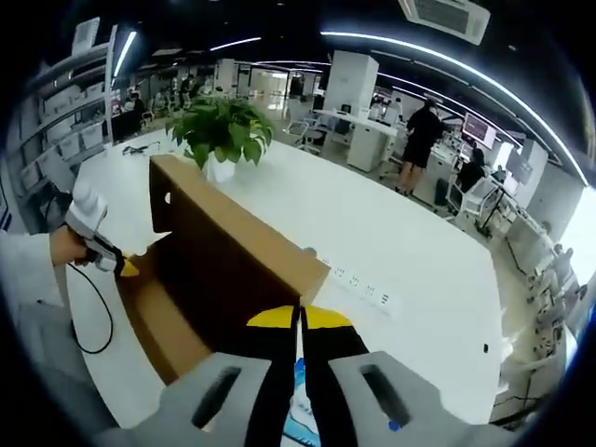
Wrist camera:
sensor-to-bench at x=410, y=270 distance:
46.2 centimetres
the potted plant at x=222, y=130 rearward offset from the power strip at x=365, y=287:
10.6 centimetres
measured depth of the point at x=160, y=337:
23.5 centimetres
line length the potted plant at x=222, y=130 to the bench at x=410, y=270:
67.4 centimetres
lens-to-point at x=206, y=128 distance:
49.3 centimetres
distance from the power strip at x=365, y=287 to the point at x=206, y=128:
60.8 centimetres
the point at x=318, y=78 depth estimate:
477.3 centimetres
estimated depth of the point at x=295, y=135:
274.9 centimetres
